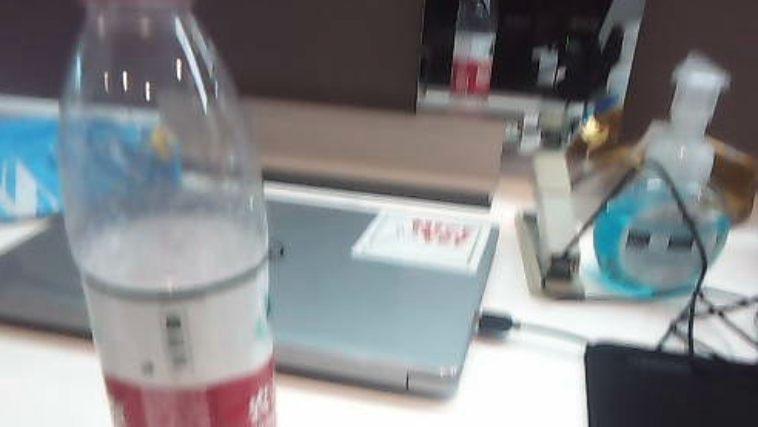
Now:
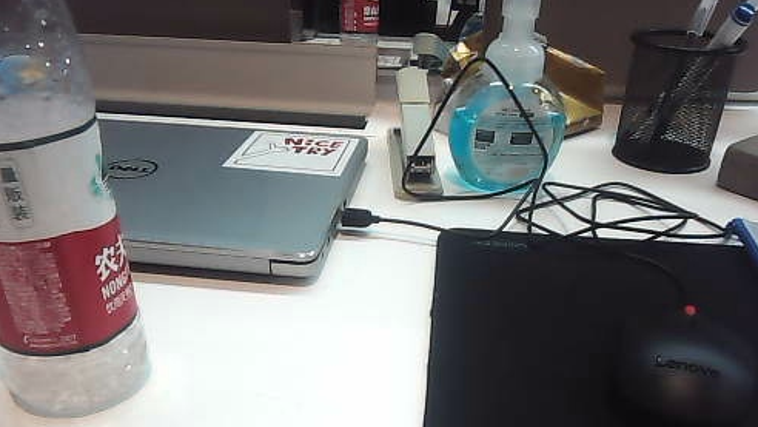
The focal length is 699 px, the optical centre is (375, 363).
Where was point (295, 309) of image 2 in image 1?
out of view
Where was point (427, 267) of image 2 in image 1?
[576, 385]
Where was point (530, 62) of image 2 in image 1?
[698, 165]
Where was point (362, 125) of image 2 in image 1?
[487, 203]
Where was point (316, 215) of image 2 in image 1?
[454, 322]
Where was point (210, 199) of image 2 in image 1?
[340, 294]
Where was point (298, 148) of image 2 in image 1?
[427, 234]
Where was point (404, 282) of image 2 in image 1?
[552, 407]
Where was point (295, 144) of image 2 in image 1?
[423, 228]
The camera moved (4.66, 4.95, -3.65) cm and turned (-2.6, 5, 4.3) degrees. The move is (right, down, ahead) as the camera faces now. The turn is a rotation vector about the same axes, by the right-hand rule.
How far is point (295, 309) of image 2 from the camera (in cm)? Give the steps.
Match in image 1: out of view, so can't triangulate
Depth by eye ≈ 40.1 cm
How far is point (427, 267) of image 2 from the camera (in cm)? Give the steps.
Match in image 1: (576, 385)
Lens distortion: small
Without the rotation = (576, 385) rotated by (2.6, -5, -4.3) degrees = (511, 341)
Parallax in x = 511 − 427 = 84 px
Pixels from centre = 511 − 375 = 136 px
Depth = (focal length × move right − pixels from centre × move ahead) ÷ parallax = (699 × 4.66 − 136 × (-3.65)) ÷ 84 = (3257.34 − (-496.4)) ÷ 84 = 3753.74 ÷ 84 = 44.7 cm
